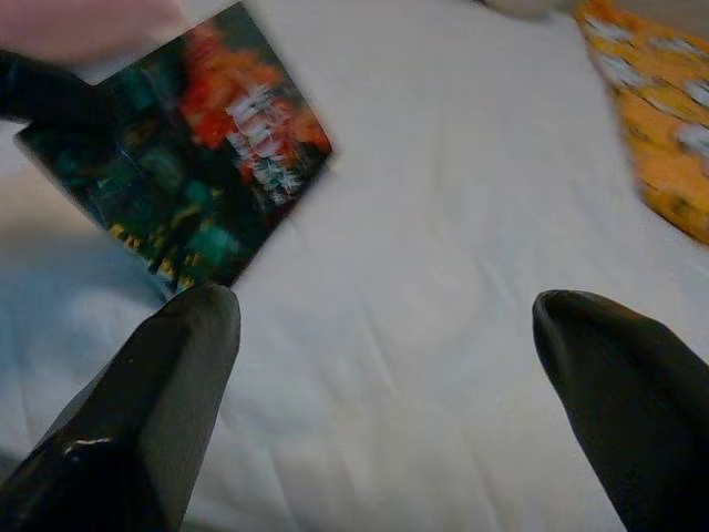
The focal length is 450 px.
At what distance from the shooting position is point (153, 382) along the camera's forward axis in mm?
63

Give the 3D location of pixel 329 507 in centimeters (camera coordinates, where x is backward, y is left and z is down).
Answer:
(-24.9, 1.4, 13.4)

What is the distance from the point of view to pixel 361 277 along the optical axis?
0.31 metres

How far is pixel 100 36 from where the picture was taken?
0.45 m

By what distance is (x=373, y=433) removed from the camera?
0.845 feet

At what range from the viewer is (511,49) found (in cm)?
76.8

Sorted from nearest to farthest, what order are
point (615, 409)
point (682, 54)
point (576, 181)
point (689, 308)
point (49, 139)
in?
point (615, 409) < point (49, 139) < point (689, 308) < point (576, 181) < point (682, 54)

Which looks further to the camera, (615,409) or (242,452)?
(242,452)

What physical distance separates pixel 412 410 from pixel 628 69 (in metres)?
0.77

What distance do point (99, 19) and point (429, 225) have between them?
1.235 ft

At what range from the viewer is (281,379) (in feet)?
0.88

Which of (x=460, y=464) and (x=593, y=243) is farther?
(x=593, y=243)

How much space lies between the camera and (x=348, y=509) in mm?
247

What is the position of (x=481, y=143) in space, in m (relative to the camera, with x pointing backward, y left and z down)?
(-0.486, -0.137, -0.130)

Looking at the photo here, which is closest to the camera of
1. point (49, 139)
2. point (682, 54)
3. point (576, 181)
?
point (49, 139)

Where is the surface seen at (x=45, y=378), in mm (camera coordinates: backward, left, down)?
(-263, 181, 67)

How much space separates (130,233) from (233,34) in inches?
6.41

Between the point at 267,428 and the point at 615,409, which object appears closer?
the point at 615,409

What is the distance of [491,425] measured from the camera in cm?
26.0

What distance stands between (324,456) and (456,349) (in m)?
0.10

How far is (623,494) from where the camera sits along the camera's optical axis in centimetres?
7.4

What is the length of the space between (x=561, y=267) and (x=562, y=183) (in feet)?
0.46

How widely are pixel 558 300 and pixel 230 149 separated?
0.886ft
